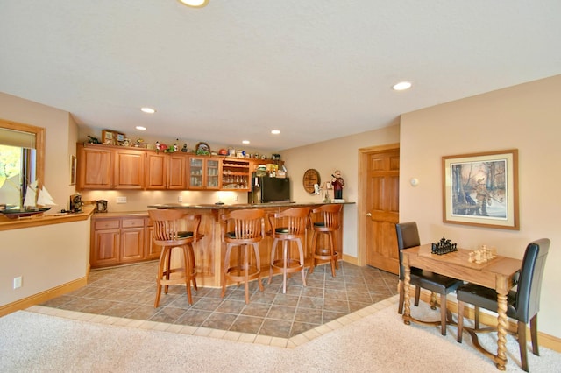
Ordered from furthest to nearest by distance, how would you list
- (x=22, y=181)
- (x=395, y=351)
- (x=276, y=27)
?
(x=22, y=181), (x=395, y=351), (x=276, y=27)

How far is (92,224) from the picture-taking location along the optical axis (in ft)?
12.9

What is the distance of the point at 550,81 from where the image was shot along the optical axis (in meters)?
2.18

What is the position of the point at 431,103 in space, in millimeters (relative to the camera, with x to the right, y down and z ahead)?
(1838, -1007, 2865)

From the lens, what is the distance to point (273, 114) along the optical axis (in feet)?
11.1

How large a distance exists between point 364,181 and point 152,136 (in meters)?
4.37

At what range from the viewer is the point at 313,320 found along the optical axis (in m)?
2.51

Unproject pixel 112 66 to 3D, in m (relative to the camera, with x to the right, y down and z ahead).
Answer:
(-1.49, -1.07, 2.09)

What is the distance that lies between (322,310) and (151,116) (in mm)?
3580

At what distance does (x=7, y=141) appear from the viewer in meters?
2.83

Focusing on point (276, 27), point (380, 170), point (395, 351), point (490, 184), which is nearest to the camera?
point (276, 27)

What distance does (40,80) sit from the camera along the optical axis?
7.94ft

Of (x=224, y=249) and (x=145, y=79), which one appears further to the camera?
(x=224, y=249)

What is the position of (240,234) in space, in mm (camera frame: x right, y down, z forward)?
(-504, 603, 2977)

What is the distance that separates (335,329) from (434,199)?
1.97 m

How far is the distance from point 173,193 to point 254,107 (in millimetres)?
3197

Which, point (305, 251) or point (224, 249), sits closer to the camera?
point (224, 249)

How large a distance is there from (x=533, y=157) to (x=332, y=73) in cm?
208

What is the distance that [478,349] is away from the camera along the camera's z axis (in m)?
2.07

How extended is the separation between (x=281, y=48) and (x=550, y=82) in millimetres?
2517

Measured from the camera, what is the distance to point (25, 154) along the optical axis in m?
2.97

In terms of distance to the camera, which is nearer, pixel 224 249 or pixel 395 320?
pixel 395 320

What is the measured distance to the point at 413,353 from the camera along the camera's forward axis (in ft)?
6.74
